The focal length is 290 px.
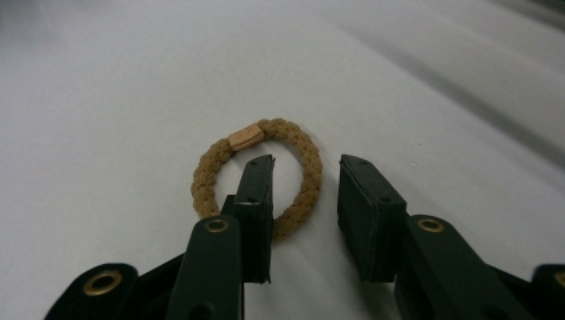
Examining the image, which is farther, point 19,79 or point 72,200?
point 19,79

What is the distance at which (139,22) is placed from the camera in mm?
203

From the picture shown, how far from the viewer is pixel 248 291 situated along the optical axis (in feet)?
0.334

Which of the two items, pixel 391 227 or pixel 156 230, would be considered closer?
pixel 391 227

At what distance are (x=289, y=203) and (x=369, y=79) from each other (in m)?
0.075

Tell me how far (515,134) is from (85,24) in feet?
0.900

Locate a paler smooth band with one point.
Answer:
[244,138]

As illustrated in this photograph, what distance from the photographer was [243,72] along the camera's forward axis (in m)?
0.159

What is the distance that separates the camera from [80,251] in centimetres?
12.0

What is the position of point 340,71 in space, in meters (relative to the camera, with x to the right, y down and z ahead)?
(0.030, -0.045, 0.149)

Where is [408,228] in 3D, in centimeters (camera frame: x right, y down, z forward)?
(2.9, 1.6, 6.6)

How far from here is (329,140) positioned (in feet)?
0.420

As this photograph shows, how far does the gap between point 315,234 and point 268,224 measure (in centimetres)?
3.5

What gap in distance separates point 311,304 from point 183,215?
62 millimetres

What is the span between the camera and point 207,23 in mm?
190

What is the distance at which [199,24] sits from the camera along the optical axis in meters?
0.190

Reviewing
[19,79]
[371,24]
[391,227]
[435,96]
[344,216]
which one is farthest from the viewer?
[19,79]

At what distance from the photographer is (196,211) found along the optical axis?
0.390ft
